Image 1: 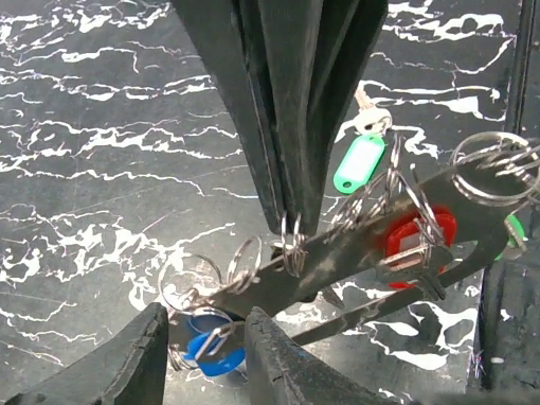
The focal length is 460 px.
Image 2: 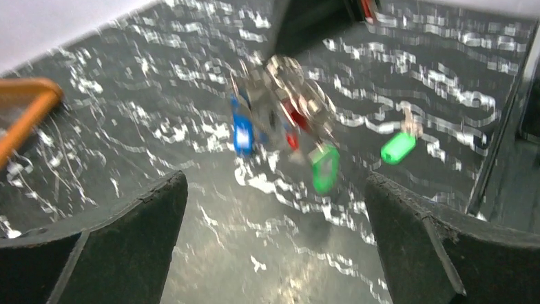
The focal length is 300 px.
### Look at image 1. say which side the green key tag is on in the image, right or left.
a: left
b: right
b

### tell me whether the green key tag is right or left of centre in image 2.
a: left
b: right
b

